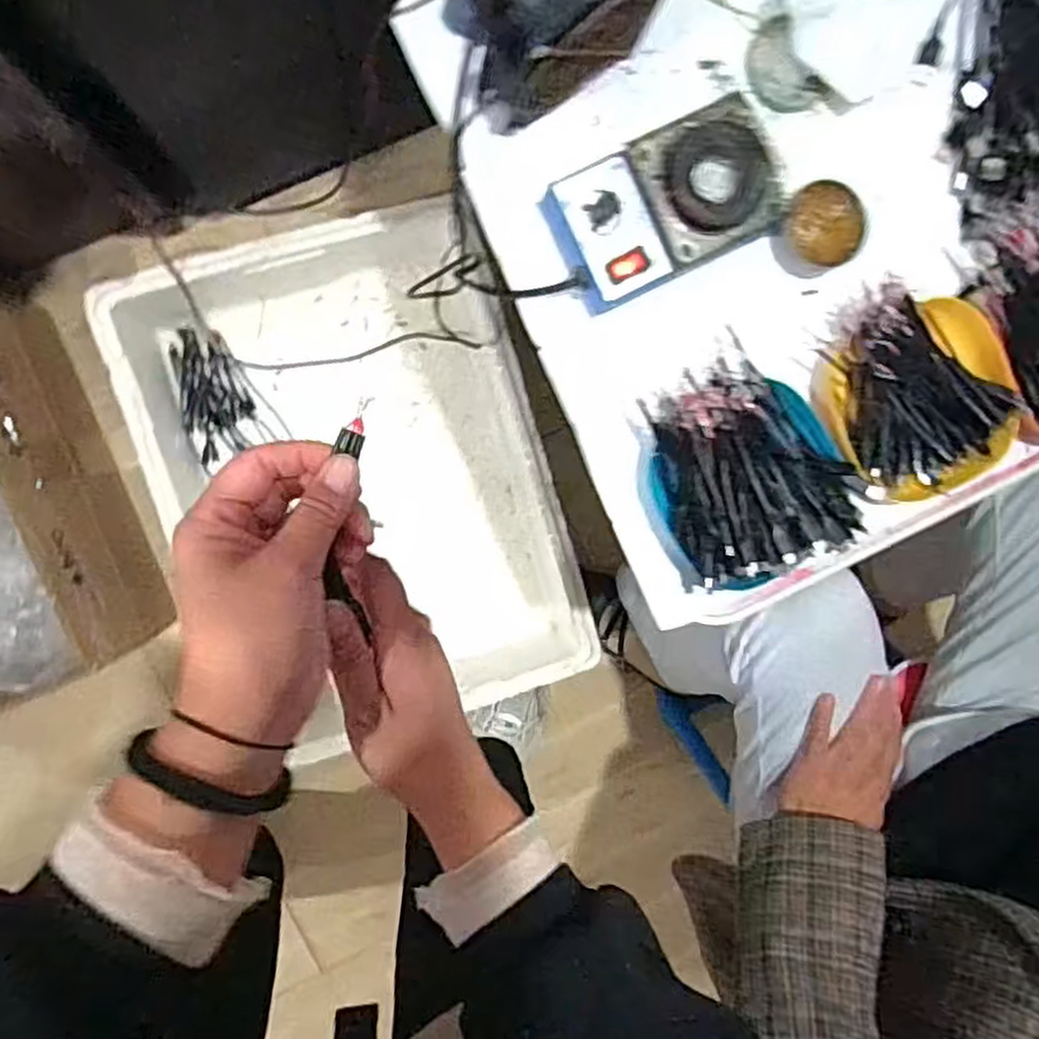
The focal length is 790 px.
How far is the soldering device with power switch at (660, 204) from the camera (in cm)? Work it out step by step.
Opposite edges: (560, 253), (770, 151)
Real size ≈ 16.2 cm
Size in the image = sqrt((770 - 560)^2 + (253 - 151)^2) = 233 px
Distance from the camera = focal length * real size / size in the image = 790 * 16.2 / 233 = 54.9 cm
